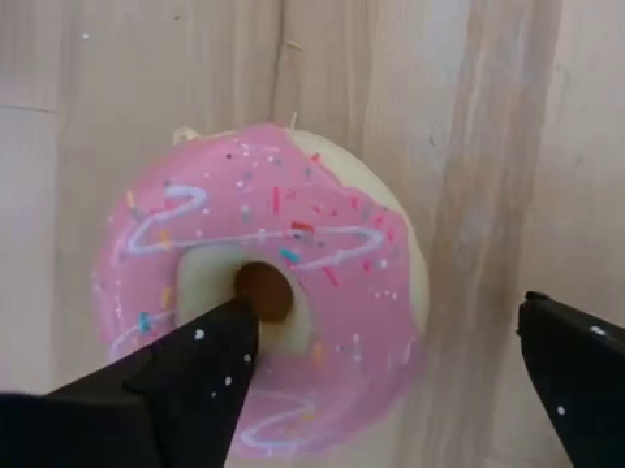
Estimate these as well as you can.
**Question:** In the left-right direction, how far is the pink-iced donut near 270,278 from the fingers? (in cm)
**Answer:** left 3.0

